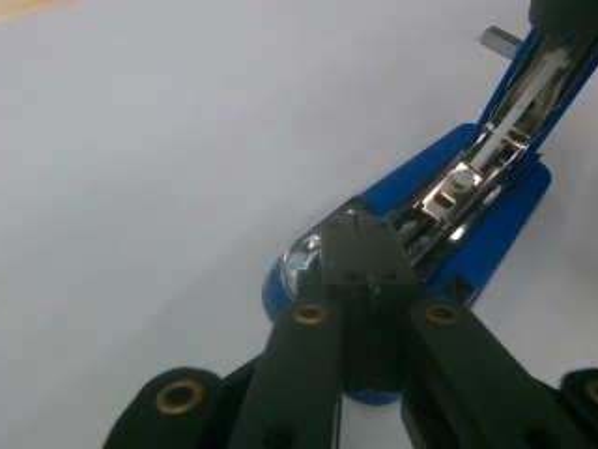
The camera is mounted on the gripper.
The real-world distance between the point at column 582, row 318 and the point at column 374, row 139 is approximately 11.2 cm.
Looking at the point at column 251, row 42 and the point at column 582, row 318, the camera sits closer to the point at column 582, row 318.
Measured point to point, the point at column 382, row 42 and the point at column 75, row 333 are 22.2 cm apart.
Seen from the camera, of the point at column 382, row 42 and the point at column 559, row 210 the further one is the point at column 382, row 42.
The distance separating the point at column 559, row 210 and the point at column 251, row 42 is roughly 18.1 cm.
The range from the camera to the point at column 374, row 139 is 19.2 cm.
From the viewpoint of this photo, the point at column 382, row 94 is 21.3 cm away.
The estimated depth of the point at column 75, row 333 from the camera is 12.5 cm.
